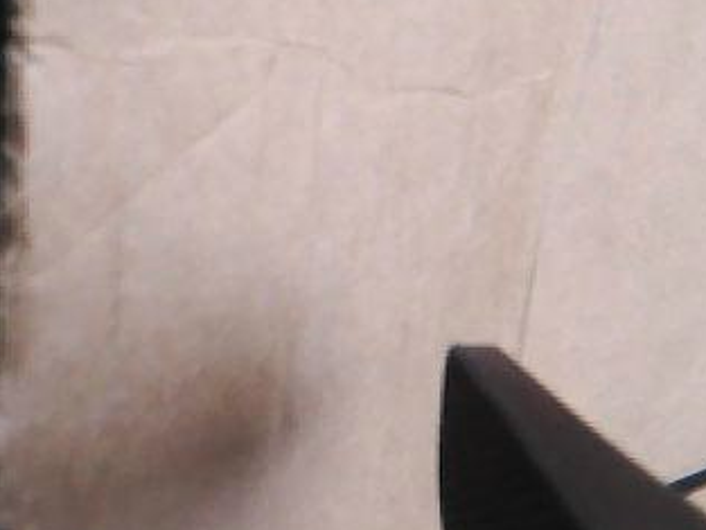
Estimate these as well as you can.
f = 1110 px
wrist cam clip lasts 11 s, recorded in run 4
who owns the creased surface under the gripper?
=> Can't tell who owns it from the photo.
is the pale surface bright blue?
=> No, it's a pinkish beige.
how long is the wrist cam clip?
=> The clip lasts 11 s.
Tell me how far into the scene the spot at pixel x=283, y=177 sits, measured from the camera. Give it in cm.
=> 12.8 centimeters.
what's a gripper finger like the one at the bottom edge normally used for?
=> It's normally used to grasp and hold objects so the robot can move them.
